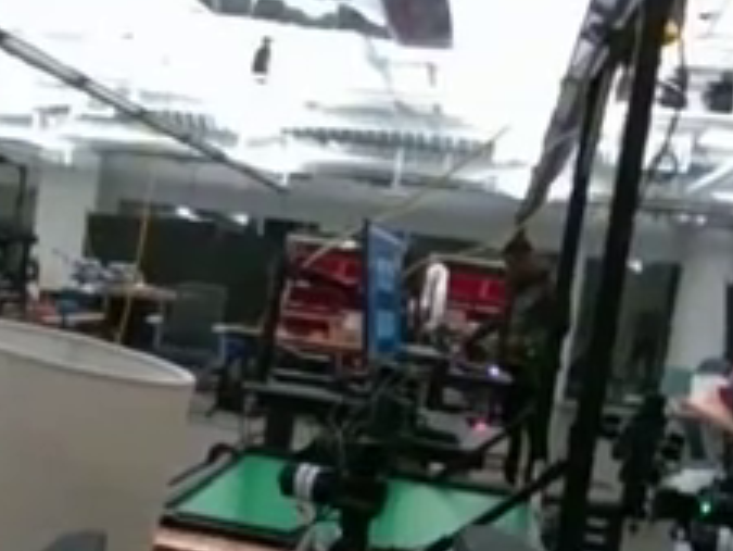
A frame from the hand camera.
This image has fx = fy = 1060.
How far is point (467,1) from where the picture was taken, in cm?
539.0
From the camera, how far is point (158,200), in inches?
232.5
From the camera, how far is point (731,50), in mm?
5620
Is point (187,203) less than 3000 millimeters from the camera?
no
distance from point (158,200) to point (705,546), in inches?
183.0
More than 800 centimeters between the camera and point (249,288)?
no
